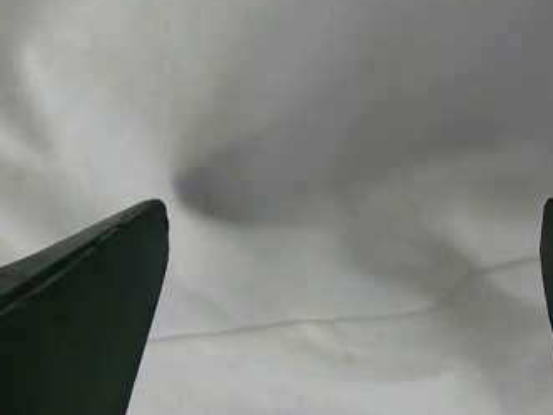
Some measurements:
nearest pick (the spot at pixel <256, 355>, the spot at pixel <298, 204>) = The spot at pixel <298, 204>
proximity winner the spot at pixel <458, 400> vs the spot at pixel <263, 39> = The spot at pixel <263, 39>
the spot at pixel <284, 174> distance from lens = 17.0 cm
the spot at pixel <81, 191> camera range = 18.4 cm
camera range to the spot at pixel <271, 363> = 20.3 cm
